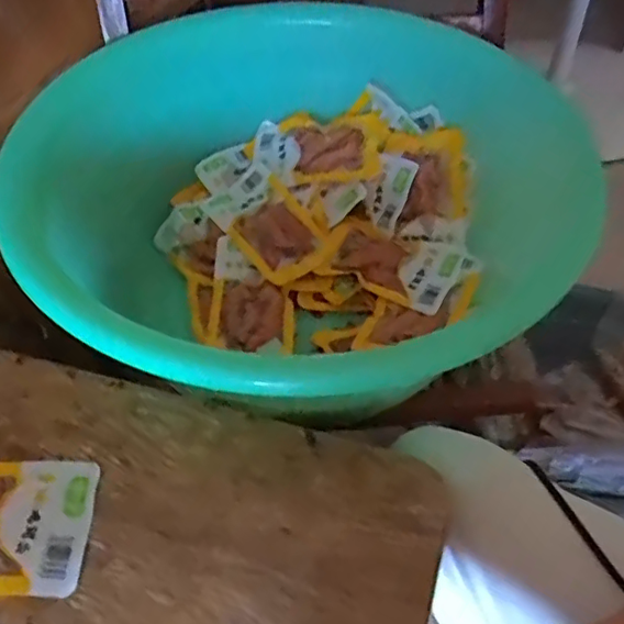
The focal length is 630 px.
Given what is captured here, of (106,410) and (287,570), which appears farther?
(106,410)

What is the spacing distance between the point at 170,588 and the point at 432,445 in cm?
21.0

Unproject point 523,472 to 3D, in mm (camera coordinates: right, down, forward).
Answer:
(149, 114, 447)

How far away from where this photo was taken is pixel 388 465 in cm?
40.0

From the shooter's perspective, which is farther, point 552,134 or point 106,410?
point 552,134

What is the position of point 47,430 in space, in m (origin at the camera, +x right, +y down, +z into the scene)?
(-0.180, 0.081, 0.431)

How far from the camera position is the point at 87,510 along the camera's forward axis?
393 mm

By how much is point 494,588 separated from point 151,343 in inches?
10.34

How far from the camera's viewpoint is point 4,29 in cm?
84.9

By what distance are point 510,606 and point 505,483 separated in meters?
0.083

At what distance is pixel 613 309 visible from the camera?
88.9cm

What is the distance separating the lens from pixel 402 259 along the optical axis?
61.9 centimetres

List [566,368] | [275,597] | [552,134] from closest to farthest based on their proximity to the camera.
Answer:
[275,597] < [552,134] < [566,368]

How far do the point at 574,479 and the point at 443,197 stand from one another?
369 millimetres

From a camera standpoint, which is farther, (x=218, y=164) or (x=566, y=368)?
(x=566, y=368)

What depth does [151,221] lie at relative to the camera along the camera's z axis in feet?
2.455

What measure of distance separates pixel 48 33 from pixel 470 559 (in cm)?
84.7

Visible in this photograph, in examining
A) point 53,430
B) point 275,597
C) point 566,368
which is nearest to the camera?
point 275,597

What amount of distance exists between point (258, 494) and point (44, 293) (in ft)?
0.618

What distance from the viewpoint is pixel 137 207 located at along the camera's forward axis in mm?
729

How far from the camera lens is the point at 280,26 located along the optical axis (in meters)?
0.694

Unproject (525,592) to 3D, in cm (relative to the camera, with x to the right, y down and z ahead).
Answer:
(13.3, 17.4, 39.3)

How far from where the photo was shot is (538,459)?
736mm
